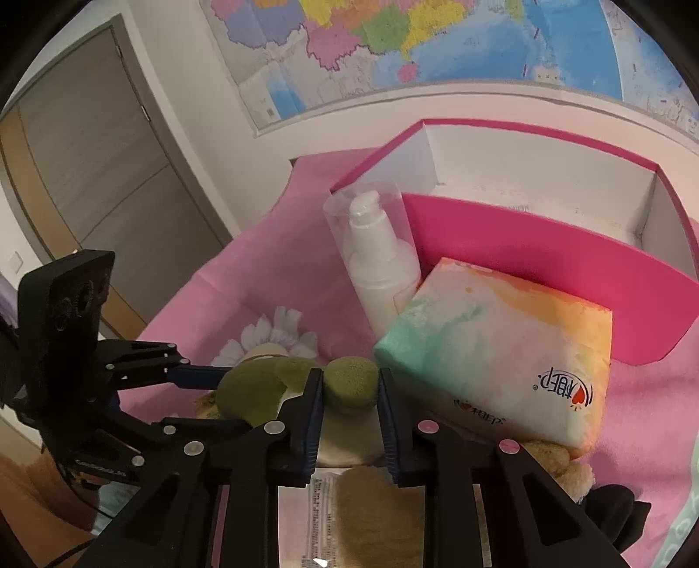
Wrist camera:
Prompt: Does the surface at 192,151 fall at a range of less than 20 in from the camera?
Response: no

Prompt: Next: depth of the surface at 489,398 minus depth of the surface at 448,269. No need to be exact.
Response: -2 in

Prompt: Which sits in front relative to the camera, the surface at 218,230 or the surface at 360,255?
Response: the surface at 360,255

